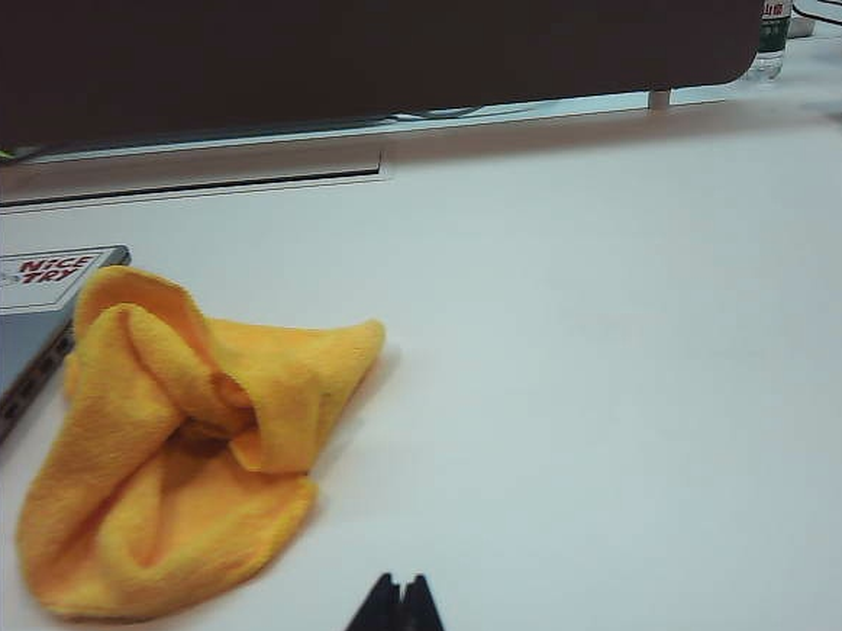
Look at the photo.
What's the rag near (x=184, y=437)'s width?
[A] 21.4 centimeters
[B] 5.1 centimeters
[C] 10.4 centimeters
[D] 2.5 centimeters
[C]

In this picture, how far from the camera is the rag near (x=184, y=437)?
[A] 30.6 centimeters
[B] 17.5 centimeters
[A]

